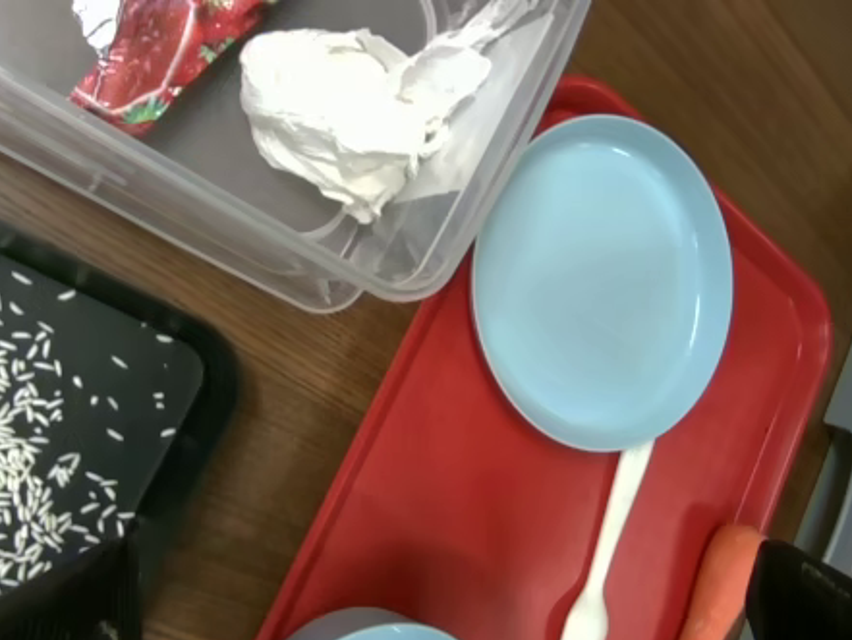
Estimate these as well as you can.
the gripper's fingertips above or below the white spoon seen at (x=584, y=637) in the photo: Above
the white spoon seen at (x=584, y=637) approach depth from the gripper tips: 185 mm
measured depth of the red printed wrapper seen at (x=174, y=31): 246 mm
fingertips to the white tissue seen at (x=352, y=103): 197 mm
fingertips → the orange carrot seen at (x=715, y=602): 367 mm
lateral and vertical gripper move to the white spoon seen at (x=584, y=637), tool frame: Right 80 mm and down 240 mm
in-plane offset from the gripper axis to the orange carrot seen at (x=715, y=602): Right 169 mm and down 245 mm
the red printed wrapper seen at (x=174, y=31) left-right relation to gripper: Left
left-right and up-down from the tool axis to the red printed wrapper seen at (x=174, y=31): Left 108 mm and up 77 mm
